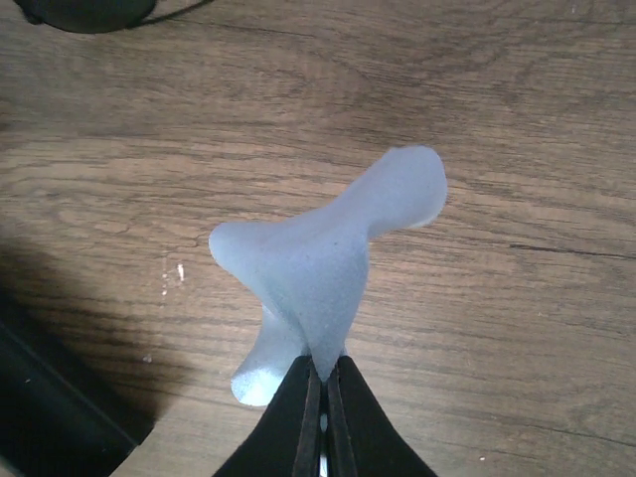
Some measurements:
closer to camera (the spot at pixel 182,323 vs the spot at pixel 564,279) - the spot at pixel 564,279
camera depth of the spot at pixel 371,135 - 20.7 cm
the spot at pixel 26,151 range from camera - 23.6 cm
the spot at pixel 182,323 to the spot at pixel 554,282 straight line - 21.6 cm
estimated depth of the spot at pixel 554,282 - 20.7 cm
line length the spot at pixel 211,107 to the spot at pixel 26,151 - 12.3 cm
